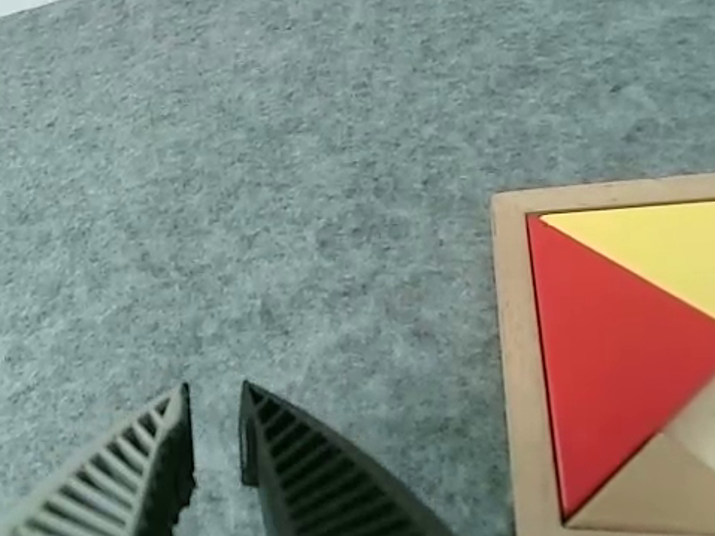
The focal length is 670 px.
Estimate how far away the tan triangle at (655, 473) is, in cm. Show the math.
Physical size ≈ 2.5 cm
Edge pixels: (652, 531), (657, 436)
Size in pixels = √((657 − 652)² + (531 − 436)²) = 95 px
Distance = focal length × physical size ÷ size in pixels = 670 × 2.5 ÷ 95 = 17.6 cm
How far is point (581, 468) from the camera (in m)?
0.171
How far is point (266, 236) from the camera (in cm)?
25.9
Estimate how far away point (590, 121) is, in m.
0.247
